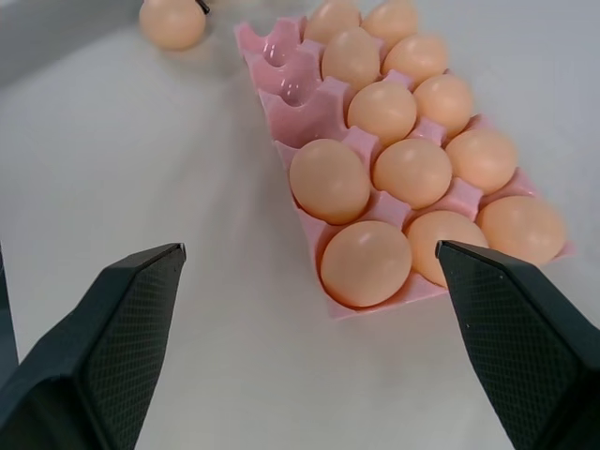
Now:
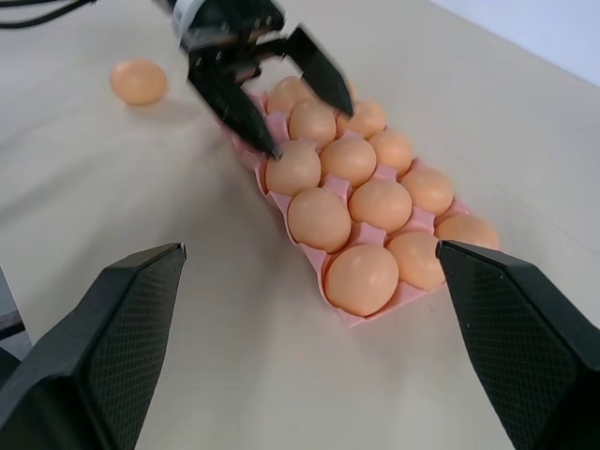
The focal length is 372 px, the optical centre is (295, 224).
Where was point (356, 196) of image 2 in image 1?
[383, 157]
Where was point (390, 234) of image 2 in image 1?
[417, 211]
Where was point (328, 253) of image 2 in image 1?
[331, 225]
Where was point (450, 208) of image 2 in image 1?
[508, 185]
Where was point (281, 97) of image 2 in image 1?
[320, 23]
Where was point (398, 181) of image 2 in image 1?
[445, 143]
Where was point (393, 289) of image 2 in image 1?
[401, 280]
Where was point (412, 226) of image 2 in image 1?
[447, 203]
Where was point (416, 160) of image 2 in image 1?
[478, 118]
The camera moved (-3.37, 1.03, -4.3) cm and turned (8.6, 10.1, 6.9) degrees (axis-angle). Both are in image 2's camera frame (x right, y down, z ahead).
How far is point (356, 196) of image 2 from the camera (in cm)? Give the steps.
Match in image 1: (383, 157)
Lens distortion: small
Without the rotation = (383, 157) rotated by (-8.6, -10.1, -6.9) degrees = (310, 209)
Disparity in x = 310 - 356 = -46 px
Pixels from centre = 310 - 295 = 15 px
Depth = (focal length * move right - pixels from centre * move ahead) / disparity = (372 * (-3.37) - 15 * (-4.3)) / (-46) = (-1253.64 - (-64.5)) / (-46) = -1189.14 / (-46) = 25.9 cm
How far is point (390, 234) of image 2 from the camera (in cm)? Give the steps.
Match in image 1: (417, 211)
Lens distortion: small
Without the rotation = (417, 211) rotated by (-8.6, -10.1, -6.9) degrees = (349, 256)
Disparity in x = 349 - 390 = -41 px
Pixels from centre = 349 - 295 = 54 px
Depth = (focal length * move right - pixels from centre * move ahead) / disparity = (372 * (-3.37) - 54 * (-4.3)) / (-41) = (-1253.64 - (-232.2)) / (-41) = -1021.44 / (-41) = 24.9 cm
